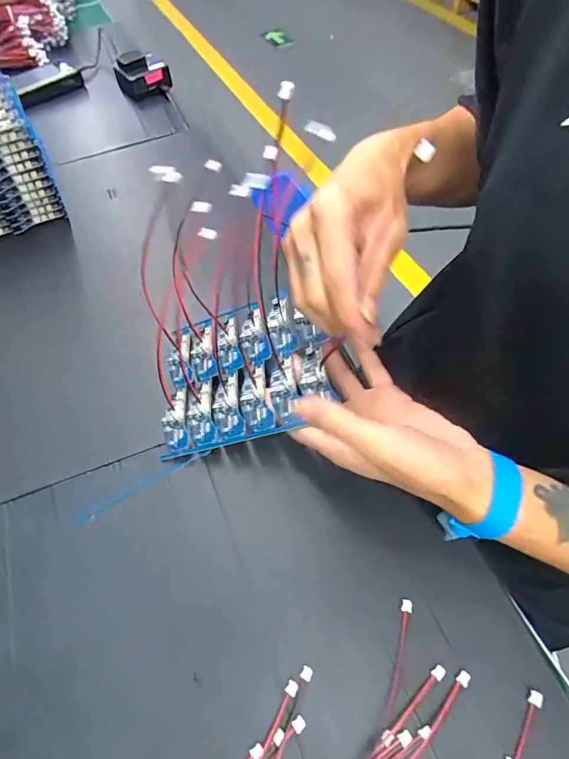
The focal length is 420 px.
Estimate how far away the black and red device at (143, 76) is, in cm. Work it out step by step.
Endpoints: (114, 75), (171, 75)
True span ≈ 9.5 cm
Span in the image = 171 - 114 = 57 px
Depth = focal length * true span / span in the image = 420 * 9.5 / 57 = 70.0 cm
